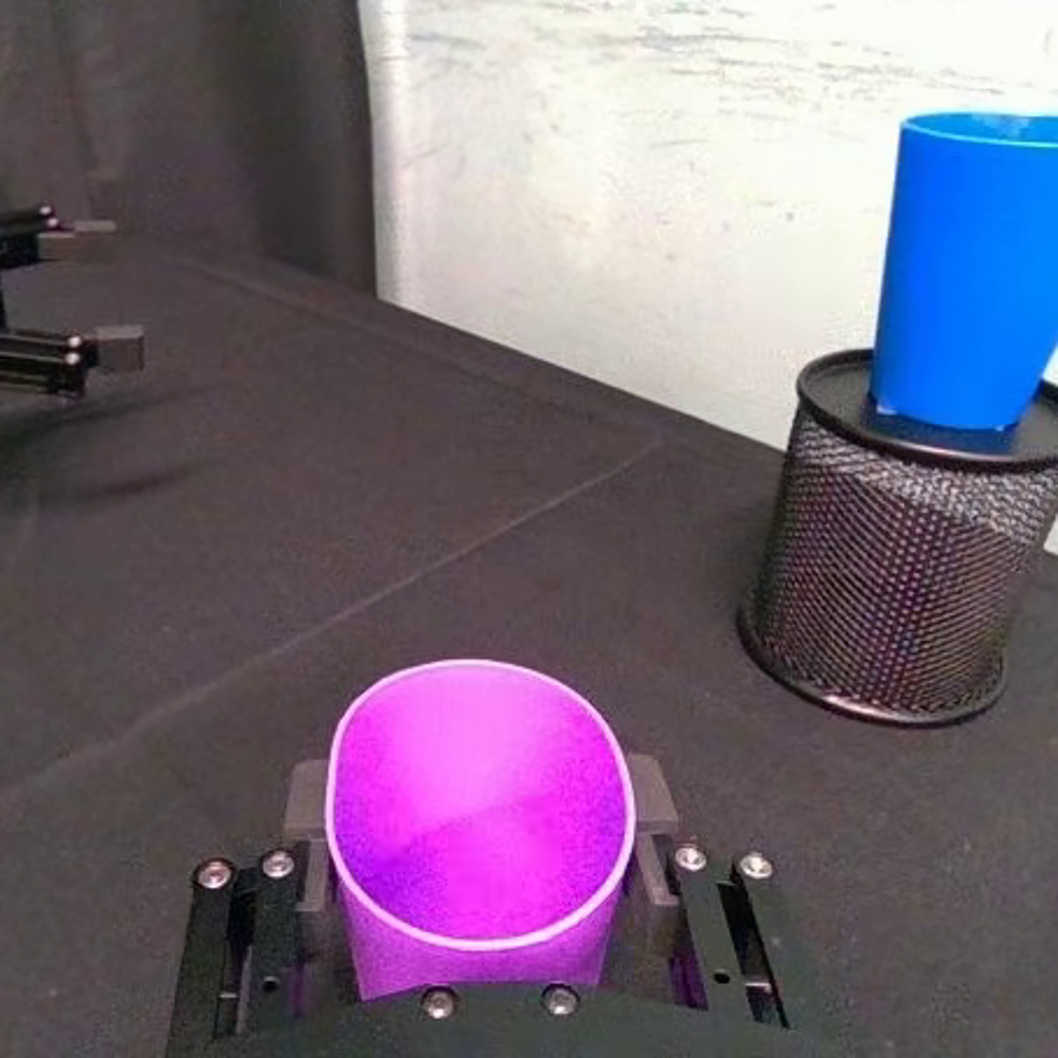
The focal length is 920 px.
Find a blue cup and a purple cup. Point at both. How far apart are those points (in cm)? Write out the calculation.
Blue cup: pixel (1007, 206), depth ≈ 22.9 cm
Purple cup: pixel (481, 788), depth ≈ 17.2 cm
Offset across the image ≈ 18.8 cm
Depth offset = 22.9 − 17.2 = 5.7 cm
Distance = √(offset across the image² + depth offset²) = √(18.8² + 5.7²) = 19.6 cm
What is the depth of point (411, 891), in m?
0.176
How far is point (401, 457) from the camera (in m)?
0.468
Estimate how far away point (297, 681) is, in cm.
32.3
